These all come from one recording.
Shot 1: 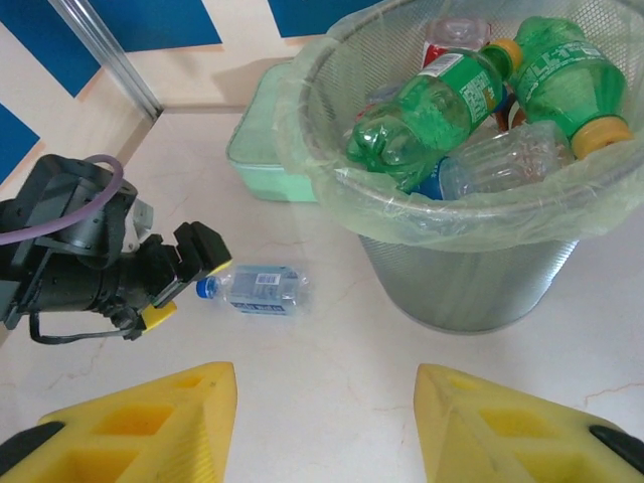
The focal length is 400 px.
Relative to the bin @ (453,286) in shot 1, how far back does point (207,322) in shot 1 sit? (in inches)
Roughly 8.5in.
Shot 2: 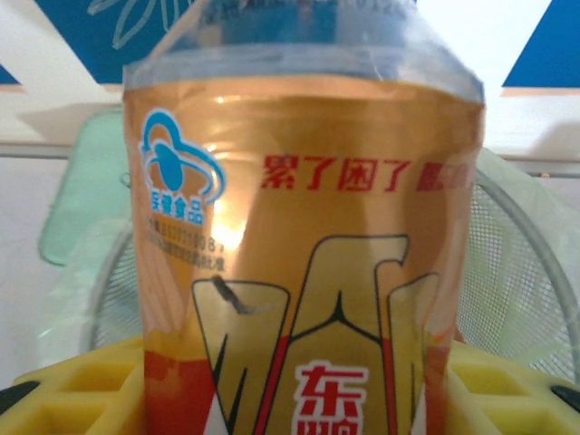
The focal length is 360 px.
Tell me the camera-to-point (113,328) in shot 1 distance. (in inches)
Point (113,328) in shot 1 sits about 23.6in away.
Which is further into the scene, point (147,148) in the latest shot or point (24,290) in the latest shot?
That would be point (24,290) in the latest shot.
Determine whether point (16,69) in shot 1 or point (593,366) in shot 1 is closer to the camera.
The closer one is point (593,366) in shot 1.
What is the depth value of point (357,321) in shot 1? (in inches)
Looks like 20.0in.
